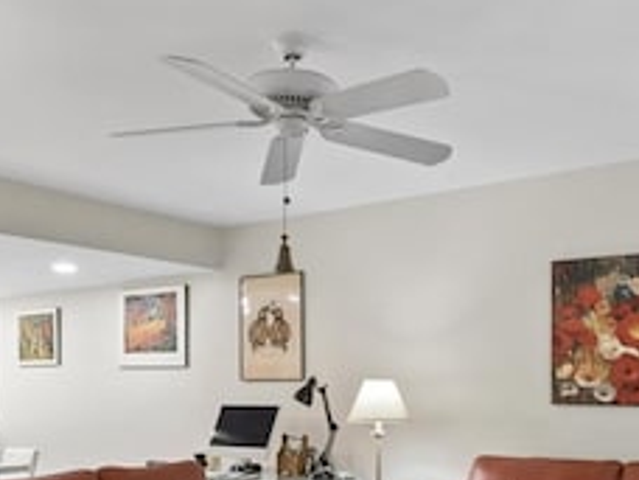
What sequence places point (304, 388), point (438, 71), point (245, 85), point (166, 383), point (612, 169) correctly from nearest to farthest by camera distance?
point (245, 85)
point (438, 71)
point (612, 169)
point (304, 388)
point (166, 383)

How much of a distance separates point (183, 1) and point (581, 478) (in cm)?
269

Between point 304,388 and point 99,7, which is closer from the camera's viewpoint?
point 99,7

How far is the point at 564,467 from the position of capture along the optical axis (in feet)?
12.2

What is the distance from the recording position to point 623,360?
13.5ft

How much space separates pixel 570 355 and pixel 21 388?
209 inches

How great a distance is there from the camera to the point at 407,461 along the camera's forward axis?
4.95 m

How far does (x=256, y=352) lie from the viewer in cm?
586

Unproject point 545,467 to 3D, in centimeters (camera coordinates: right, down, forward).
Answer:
(115, 115, 378)

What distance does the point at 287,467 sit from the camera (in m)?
5.14

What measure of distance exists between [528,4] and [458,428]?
285cm

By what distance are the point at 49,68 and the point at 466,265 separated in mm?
2635

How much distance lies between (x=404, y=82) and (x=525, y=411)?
2.59m

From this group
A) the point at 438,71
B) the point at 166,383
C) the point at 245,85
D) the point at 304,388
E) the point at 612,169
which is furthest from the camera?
the point at 166,383

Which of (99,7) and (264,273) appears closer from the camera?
(99,7)

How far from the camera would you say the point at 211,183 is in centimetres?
490

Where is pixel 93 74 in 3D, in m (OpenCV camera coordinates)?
(-0.84, -0.60, 3.29)

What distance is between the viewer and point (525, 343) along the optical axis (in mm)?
4519

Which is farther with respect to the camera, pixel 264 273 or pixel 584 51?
pixel 264 273

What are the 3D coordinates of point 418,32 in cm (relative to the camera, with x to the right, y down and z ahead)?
(35, -68, 283)

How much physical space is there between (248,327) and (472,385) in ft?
6.34

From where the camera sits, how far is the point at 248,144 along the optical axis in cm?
410

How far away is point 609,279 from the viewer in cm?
423
